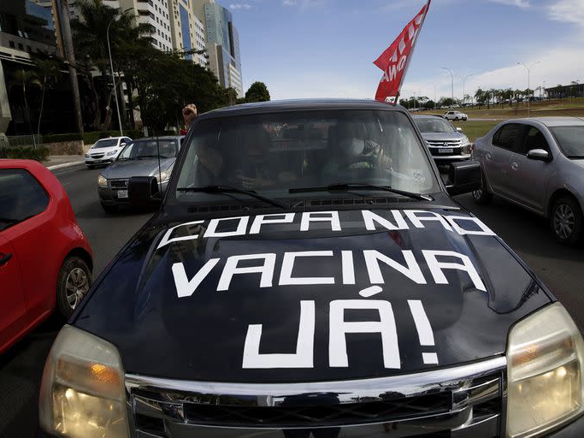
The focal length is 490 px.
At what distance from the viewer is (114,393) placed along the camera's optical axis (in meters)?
1.50

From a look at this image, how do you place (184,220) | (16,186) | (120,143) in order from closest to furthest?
(184,220) < (16,186) < (120,143)

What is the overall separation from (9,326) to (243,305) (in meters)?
2.55

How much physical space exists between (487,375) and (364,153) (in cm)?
158

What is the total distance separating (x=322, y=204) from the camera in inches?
98.9

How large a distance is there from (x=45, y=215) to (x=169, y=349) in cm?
323

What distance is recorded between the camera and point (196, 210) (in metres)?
2.58

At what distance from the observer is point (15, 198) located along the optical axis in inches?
158

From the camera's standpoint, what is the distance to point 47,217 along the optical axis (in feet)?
13.8

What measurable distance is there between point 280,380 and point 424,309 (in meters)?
0.56

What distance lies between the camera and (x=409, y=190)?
2675 millimetres

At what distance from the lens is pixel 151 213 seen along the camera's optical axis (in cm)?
1028

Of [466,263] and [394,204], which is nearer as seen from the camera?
[466,263]

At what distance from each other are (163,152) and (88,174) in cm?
1088

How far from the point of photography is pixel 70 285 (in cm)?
444

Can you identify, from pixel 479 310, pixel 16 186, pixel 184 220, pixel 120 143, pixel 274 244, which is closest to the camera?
pixel 479 310

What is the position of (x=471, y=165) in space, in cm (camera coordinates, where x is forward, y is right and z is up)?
(305, 114, 34)

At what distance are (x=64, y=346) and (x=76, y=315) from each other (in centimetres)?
18

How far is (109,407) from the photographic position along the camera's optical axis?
149cm

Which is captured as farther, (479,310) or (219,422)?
(479,310)

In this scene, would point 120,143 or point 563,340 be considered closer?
point 563,340

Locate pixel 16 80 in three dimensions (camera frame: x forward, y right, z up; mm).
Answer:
(43787, -24501, 12298)

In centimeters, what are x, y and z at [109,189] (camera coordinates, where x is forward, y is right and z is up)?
(1020, -381, 62)
